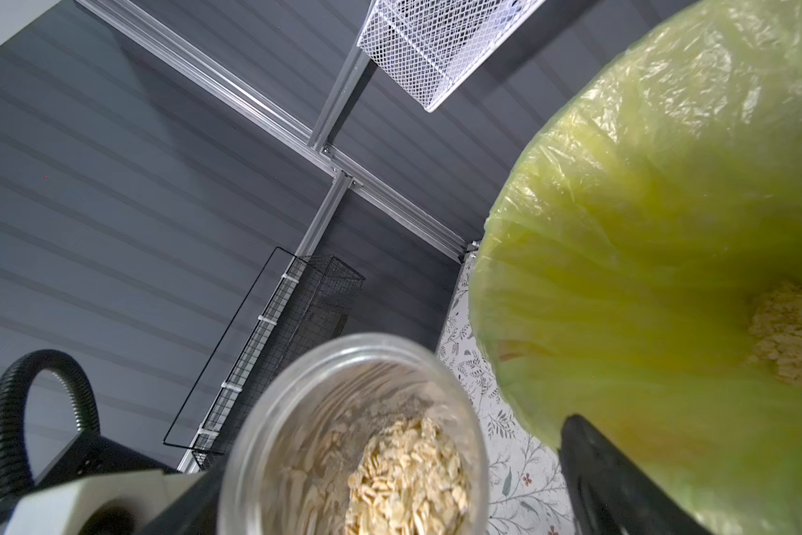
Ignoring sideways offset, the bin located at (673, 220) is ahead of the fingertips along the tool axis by 17.6 centimeters.
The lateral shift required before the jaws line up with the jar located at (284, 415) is 3.1 centimeters left.
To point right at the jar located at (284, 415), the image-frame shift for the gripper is up.
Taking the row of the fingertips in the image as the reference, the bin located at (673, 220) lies above it.
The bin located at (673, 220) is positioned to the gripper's right.
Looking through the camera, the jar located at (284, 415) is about 6.8 centimeters away.
